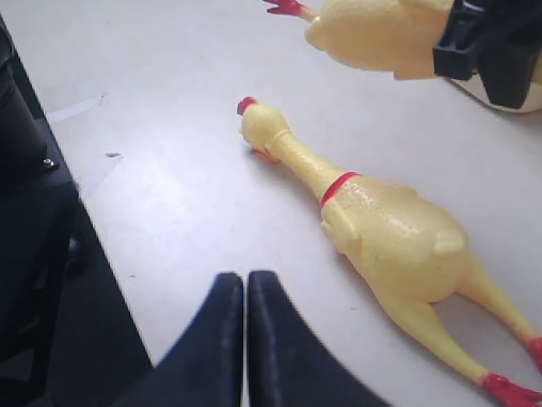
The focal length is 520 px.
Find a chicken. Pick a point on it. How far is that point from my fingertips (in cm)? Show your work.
Where the fingertips would meet: at (242, 309), depth ≈ 12.0 cm
Chicken: at (409, 249), depth ≈ 39.2 cm
Ahead = object depth - fingertip depth = 39.2 - 12.0 = 27.2 cm
Right of the fingertips ≈ 12.3 cm
Down from the fingertips ≈ 2.7 cm
Straight-line distance = √(ahead² + right² + down²) = √(27.2² + 12.3² + 2.7²) = 30.0 cm
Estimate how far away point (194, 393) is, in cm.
7.1
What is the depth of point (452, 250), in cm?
38.3
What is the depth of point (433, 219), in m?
0.40
